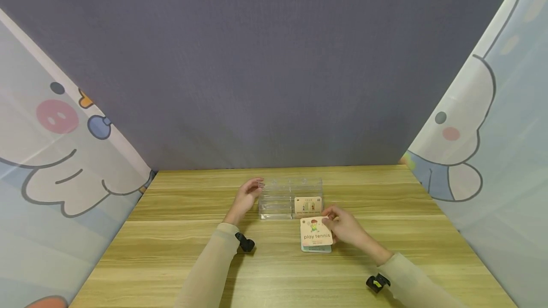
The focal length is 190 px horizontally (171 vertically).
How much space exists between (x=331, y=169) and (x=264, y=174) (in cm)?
26.1

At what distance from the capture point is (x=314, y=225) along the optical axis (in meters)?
0.528

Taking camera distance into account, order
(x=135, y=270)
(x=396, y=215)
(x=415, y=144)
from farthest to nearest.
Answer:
(x=415, y=144), (x=396, y=215), (x=135, y=270)

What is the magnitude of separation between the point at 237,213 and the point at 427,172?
25.03 inches

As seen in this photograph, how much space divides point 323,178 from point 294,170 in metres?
0.116

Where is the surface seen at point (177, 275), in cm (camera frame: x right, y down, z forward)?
(-24.6, 33.8, 48.2)

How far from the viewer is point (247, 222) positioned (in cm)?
59.2

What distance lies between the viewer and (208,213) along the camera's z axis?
63.7 cm

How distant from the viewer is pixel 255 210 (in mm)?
618

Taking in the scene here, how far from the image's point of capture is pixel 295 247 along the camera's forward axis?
53.0 cm

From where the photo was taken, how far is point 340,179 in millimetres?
709

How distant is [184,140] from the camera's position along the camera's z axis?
646 millimetres

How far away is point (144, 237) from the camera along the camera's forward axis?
1.861 feet

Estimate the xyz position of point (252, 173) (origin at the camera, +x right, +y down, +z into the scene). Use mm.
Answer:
(-91, 83, 758)

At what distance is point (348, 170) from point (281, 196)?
308 millimetres

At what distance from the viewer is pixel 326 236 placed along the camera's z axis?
0.500 meters

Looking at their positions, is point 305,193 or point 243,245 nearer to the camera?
point 243,245

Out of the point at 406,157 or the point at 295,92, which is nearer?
the point at 295,92

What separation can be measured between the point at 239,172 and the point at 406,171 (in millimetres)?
647

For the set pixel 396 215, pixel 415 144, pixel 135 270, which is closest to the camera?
pixel 135 270

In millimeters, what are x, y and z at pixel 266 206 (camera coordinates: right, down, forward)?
(-30, 185, 608)

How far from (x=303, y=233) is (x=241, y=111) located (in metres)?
0.418
